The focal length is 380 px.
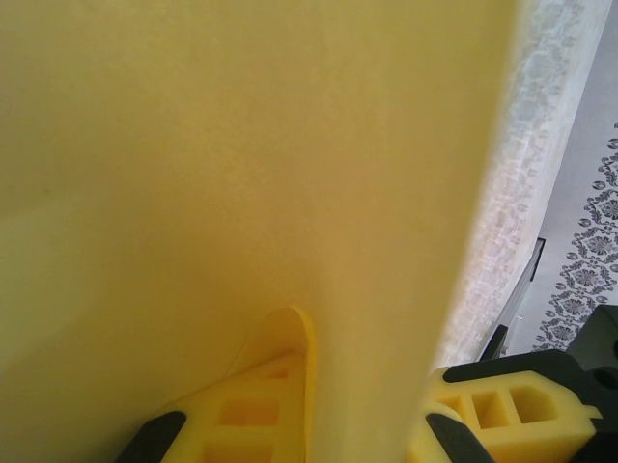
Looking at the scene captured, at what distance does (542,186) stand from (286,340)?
1.296 ft

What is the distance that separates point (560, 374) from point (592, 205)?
22.84 inches

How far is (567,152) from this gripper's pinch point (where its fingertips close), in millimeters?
597

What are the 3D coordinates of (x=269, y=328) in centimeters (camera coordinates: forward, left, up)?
(8.3, 0.7, -2.0)

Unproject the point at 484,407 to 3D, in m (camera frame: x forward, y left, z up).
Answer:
(0.094, -0.045, -0.043)

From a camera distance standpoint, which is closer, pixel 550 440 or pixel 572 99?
pixel 550 440

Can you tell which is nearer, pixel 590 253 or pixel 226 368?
pixel 226 368

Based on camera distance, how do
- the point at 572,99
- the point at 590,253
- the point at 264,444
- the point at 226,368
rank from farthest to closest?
the point at 590,253 → the point at 572,99 → the point at 226,368 → the point at 264,444

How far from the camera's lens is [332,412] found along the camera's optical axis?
64mm

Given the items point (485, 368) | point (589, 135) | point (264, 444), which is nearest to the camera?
point (264, 444)

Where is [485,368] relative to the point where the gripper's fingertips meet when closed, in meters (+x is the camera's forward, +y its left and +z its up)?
(0.009, -0.049, -0.002)

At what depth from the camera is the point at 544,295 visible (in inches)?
25.51

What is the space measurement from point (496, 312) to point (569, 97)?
21.7 centimetres

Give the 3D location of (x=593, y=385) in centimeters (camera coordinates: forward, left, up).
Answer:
(9.1, -7.1, -3.7)

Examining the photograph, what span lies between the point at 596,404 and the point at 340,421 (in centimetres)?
6.8

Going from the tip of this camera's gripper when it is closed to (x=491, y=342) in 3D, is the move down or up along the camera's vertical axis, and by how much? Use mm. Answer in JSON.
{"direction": "down", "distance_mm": 89}

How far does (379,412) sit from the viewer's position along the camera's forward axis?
0.07 metres

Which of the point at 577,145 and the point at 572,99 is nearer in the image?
the point at 572,99

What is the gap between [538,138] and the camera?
0.922 feet

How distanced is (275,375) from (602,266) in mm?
676

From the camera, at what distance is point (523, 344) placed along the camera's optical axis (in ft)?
2.34

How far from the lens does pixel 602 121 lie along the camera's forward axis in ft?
1.62

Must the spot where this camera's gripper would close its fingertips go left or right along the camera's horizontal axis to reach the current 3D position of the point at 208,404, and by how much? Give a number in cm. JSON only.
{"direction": "left", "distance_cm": 1.8}

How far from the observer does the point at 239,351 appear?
7.7 centimetres

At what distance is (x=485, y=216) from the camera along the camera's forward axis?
22.2 cm

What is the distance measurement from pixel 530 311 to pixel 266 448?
753 mm

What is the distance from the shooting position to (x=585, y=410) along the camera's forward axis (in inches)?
3.40
